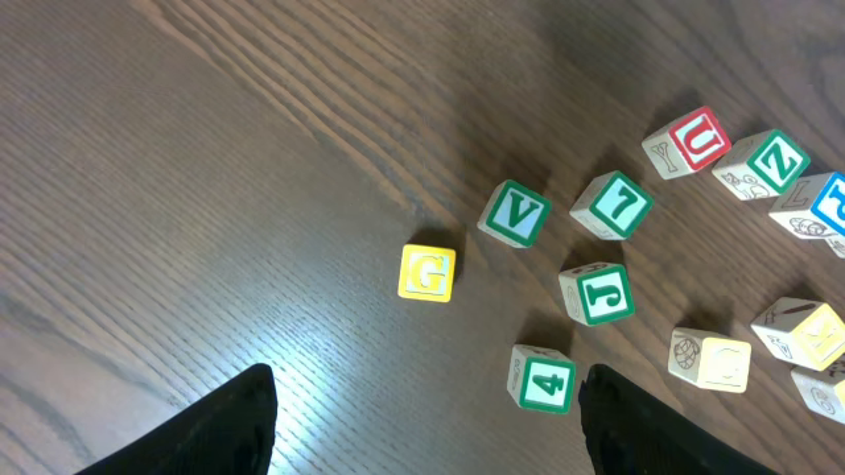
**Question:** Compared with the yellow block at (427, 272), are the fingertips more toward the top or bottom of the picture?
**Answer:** bottom

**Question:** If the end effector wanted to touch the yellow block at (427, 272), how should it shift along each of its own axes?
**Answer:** right 0.1 centimetres; down 5.2 centimetres; forward 13.9 centimetres

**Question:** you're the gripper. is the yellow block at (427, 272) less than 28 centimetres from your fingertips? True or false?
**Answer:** true

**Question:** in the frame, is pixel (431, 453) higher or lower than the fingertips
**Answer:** lower

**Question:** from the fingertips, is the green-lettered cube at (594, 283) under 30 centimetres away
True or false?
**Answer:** true

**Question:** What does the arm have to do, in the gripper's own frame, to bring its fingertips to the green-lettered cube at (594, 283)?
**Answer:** right 9.8 centimetres; down 6.0 centimetres; forward 14.0 centimetres

